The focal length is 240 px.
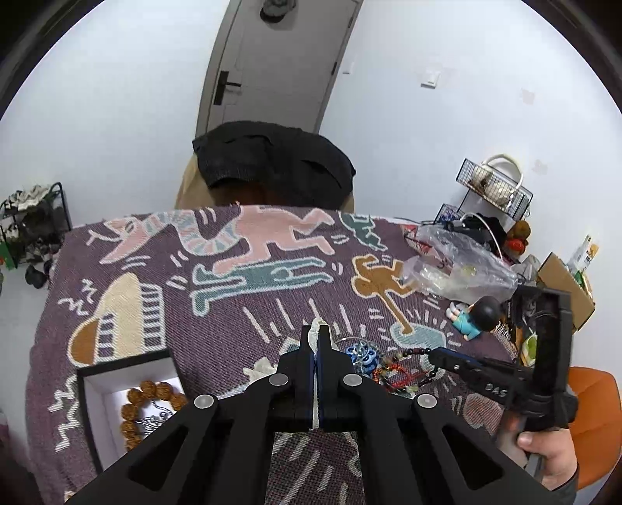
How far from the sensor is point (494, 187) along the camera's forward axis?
59.4 cm

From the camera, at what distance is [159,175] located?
126.4 centimetres

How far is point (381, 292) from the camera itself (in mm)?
405

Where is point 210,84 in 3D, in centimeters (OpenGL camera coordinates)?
(-62.6, 112.7, -102.7)

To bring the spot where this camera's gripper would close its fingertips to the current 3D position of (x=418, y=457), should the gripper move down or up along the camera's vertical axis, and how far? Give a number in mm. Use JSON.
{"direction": "down", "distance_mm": 22}

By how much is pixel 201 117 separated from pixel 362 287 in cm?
146.9

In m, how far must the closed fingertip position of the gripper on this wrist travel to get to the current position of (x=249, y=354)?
0.155

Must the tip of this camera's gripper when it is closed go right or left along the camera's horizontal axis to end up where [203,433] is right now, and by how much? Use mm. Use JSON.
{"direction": "left", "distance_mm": 31}

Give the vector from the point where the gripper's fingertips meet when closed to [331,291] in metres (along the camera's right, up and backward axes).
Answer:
(0.029, 0.002, -0.244)

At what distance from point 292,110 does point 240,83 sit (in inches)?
17.09

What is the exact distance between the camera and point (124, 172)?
1103 mm

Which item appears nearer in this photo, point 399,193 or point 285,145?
point 285,145

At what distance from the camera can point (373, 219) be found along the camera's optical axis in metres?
0.590

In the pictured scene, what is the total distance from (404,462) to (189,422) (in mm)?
62

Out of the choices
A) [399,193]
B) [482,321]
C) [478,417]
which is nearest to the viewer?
[478,417]

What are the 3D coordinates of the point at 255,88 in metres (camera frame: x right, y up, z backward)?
(-0.368, 1.171, -1.181)

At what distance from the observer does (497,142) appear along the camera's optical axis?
2.001ft

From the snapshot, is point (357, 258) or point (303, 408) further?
point (357, 258)

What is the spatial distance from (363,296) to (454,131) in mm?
903

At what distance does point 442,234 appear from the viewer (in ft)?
1.657

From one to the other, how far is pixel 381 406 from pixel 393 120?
1.324m

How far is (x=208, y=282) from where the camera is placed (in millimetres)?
316

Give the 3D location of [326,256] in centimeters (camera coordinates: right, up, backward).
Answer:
(2.4, 2.5, -44.3)

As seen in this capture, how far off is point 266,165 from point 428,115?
2.731ft

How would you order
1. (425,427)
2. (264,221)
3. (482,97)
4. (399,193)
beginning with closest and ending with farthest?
(425,427)
(264,221)
(482,97)
(399,193)

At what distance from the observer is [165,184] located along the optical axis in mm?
1325

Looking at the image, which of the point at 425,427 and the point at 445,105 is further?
the point at 445,105
